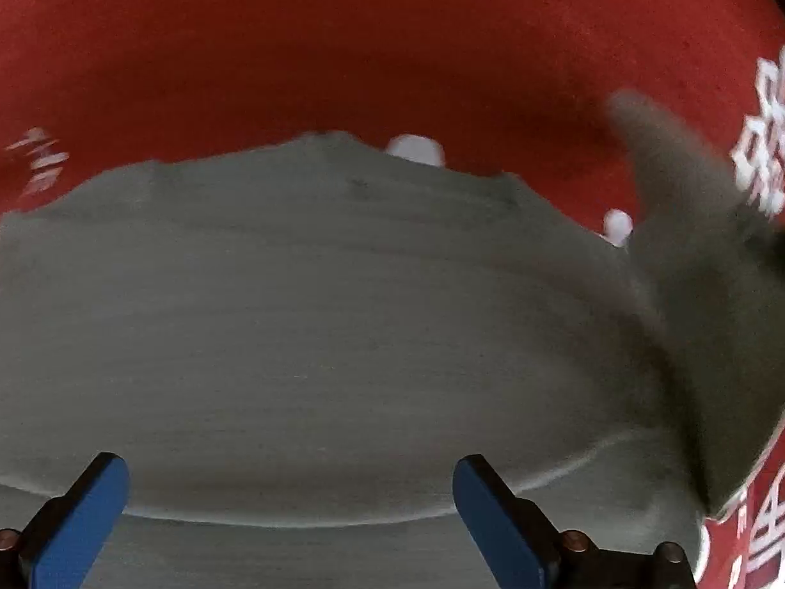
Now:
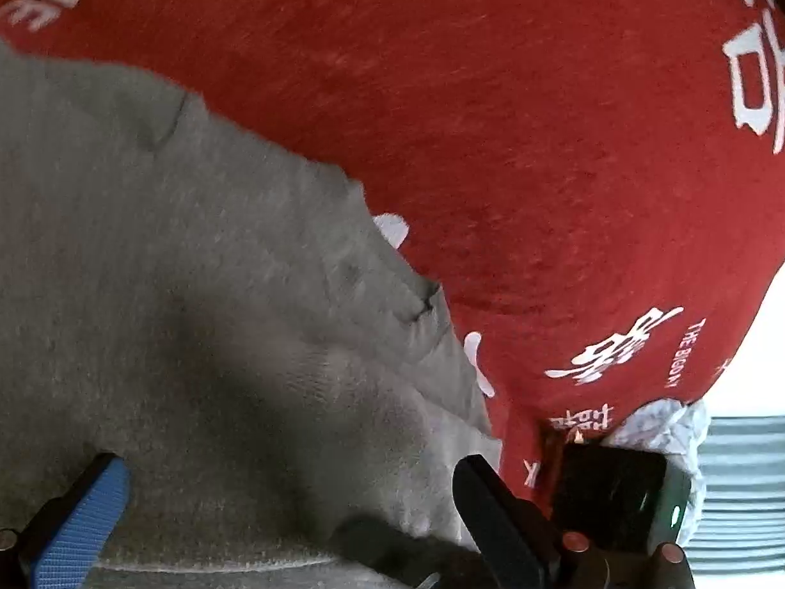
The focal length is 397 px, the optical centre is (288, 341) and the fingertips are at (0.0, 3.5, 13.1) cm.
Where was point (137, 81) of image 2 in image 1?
[107, 181]
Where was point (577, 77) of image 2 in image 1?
out of view
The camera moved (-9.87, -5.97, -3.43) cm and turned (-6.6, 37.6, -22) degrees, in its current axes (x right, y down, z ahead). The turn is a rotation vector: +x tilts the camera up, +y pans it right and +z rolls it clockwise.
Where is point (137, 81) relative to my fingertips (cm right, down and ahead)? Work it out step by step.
Match in image 1: (107, 181)
Lens distortion: large, but it has little effect on this depth
Without the rotation = (107, 181) rotated by (6.6, -37.6, 22) degrees = (-289, -228)
Shift in x = -289 - 137 = -426 px
Pixels from centre = -289 - 288 = -577 px
Depth = (focal length * move right - pixels from centre * move ahead) / shift = (397 * (-9.87) - (-577) * (-3.43)) / (-426) = (-3918.39 - 1979.11) / (-426) = -5897.5 / (-426) = 13.8 cm
Right of the camera ~ -6.7 cm
Down from the camera ~ -11.5 cm
Offset = (right, down, depth) - fingertips = (-6.7, -11.5, 13.8) - (0.0, 3.5, 13.1) = (-6.7, -15.0, 0.7) cm
Would closing now pinch that exact spot? no
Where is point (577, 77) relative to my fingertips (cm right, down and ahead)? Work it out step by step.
Match in image 1: out of view, so can't triangulate
Depth ~ 12.1 cm
Right of the camera ~ 14.1 cm
Down from the camera ~ -12.9 cm
Offset = (right, down, depth) - fingertips = (14.1, -12.9, 12.1) - (0.0, 3.5, 13.1) = (14.1, -16.4, -1.0) cm
Would closing now pinch that exact spot? no
